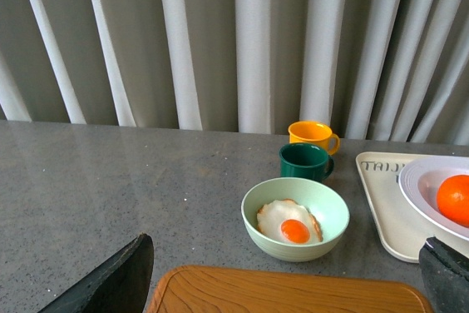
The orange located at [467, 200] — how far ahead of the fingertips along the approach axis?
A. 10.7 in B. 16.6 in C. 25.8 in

A

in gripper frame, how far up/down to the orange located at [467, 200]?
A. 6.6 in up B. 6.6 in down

B

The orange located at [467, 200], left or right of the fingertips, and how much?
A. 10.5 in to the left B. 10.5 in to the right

B

